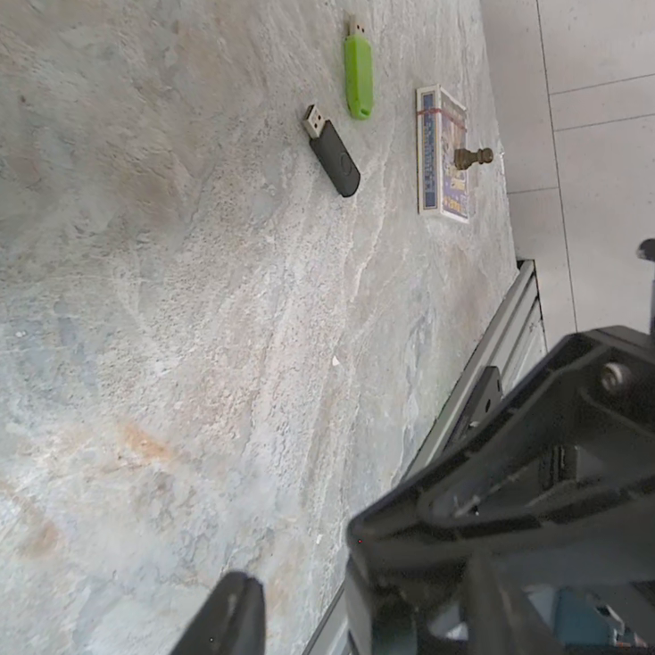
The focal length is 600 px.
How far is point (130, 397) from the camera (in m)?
0.20
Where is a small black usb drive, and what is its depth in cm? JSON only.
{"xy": [326, 141], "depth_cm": 30.7}
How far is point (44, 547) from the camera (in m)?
0.17
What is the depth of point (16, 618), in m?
0.16
